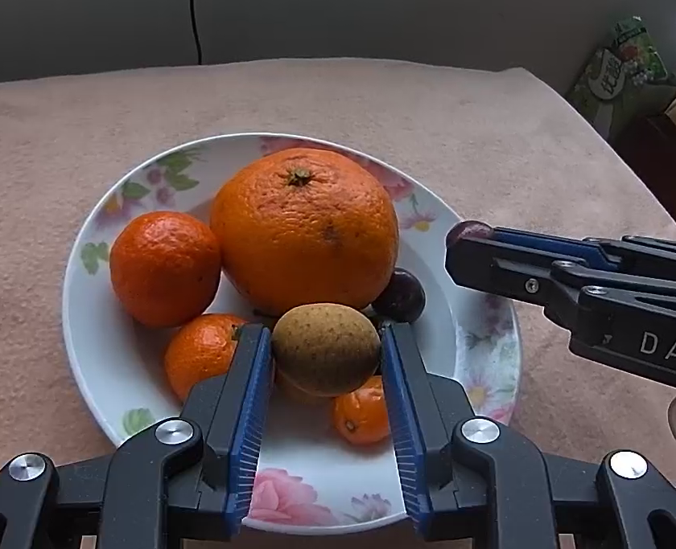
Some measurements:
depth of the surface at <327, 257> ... 16.6cm
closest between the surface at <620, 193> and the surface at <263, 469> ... the surface at <263, 469>
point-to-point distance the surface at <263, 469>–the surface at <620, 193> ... 36.3cm
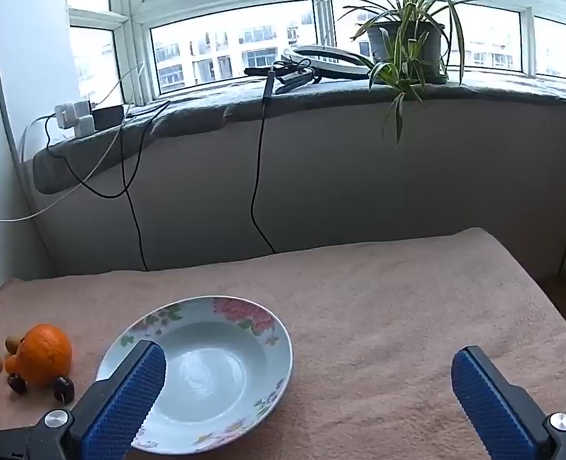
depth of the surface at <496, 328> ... 27.6cm
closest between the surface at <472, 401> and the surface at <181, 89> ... the surface at <472, 401>
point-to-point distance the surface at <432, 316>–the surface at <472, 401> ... 25.0cm
